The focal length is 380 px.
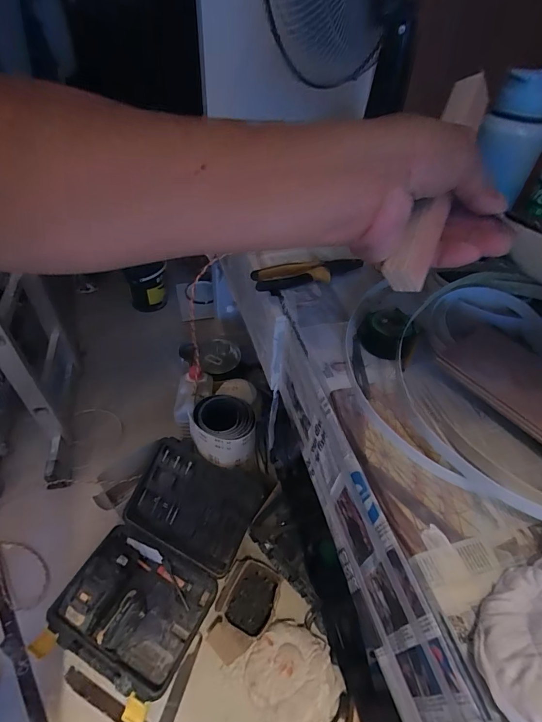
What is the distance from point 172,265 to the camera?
1687mm

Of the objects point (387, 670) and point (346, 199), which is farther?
point (387, 670)

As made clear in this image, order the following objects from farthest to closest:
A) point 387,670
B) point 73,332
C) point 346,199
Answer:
point 73,332 > point 387,670 > point 346,199

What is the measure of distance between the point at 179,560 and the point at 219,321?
96.5cm

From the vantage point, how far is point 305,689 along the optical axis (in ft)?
2.620

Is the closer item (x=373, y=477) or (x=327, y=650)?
(x=373, y=477)

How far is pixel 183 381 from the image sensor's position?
3.895 ft

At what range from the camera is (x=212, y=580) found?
95.4 cm

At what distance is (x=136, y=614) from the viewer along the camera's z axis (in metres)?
0.873

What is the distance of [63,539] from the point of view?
105.1 centimetres

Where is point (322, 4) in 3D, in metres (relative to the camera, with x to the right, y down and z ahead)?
(0.080, -0.555, 0.585)

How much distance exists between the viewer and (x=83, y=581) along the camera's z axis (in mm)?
913

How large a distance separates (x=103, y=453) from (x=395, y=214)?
4.089 feet

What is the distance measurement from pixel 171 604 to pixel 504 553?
0.850 metres

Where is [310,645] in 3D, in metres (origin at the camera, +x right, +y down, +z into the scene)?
(0.090, 0.649, 0.858)

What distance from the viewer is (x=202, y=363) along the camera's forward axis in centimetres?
125.5

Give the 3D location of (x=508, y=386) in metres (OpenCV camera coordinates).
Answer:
(0.268, 0.029, 0.424)

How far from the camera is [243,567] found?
37.29 inches

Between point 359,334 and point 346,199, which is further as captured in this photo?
point 359,334

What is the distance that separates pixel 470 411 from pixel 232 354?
92.9cm

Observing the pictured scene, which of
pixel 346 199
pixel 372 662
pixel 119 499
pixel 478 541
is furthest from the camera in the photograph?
pixel 119 499

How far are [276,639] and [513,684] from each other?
75.3 centimetres

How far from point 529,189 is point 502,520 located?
0.513 metres
